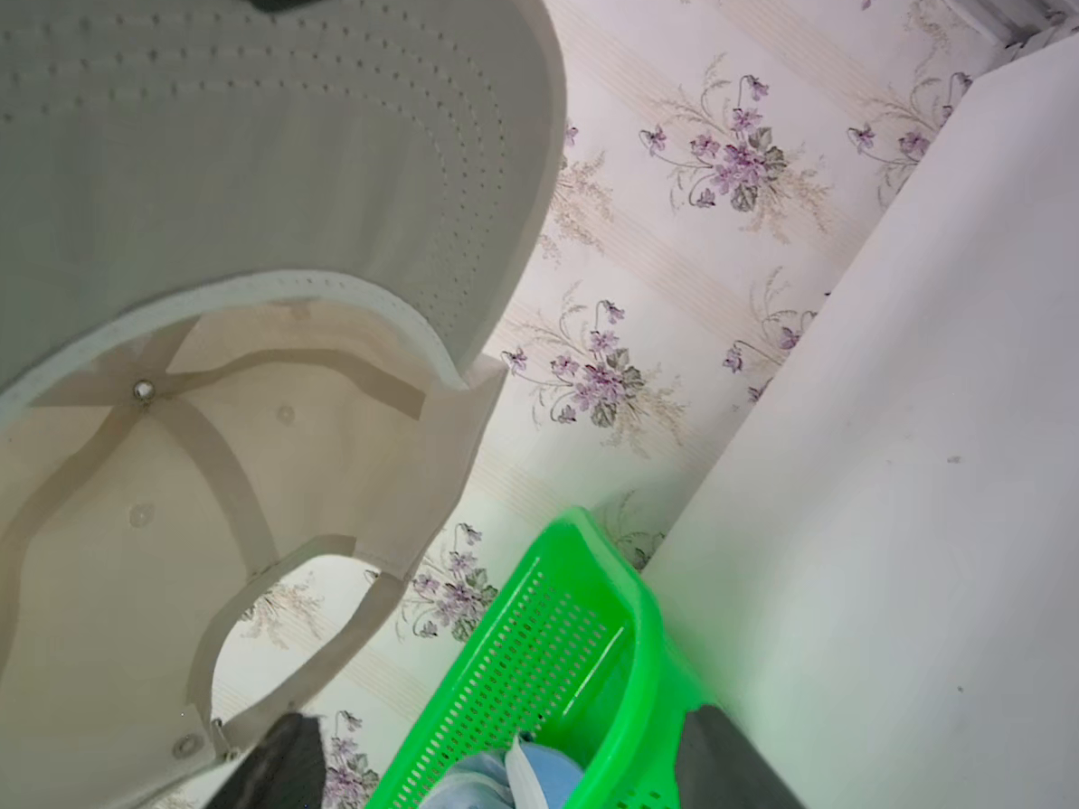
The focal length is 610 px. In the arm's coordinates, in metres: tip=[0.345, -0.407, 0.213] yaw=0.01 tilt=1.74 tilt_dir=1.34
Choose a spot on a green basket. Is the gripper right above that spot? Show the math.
Green basket: pixel (570, 667)
Going straight down, the gripper lands at: (502, 735)
Error right in the picture ~ -0.153 m (measured parallel to the ground, though from here the point appears right of the landing spot)
Error up in the picture ~ 0.374 m
Picture right, in the arm's axes = (cos(yaw), sin(yaw)) = (cos(0.01), sin(0.01)) = (1.000, 0.010)
Picture up, in the arm's axes = (-sin(yaw), cos(yaw)) = (-0.010, 1.000)
Move = error right * picture right + error up * picture up = -0.153 * (1.000, 0.010) + 0.374 * (-0.010, 1.000) = (-0.157, 0.372) m
Goal = tip + move = (0.345, -0.407) + (-0.157, 0.372) = (0.188, -0.035) m
Distance to move = sqrt((-0.157)**2 + 0.372**2) = 0.404 m
Lined up (within 0.02 m)? 0.404 >= 0.02, so no
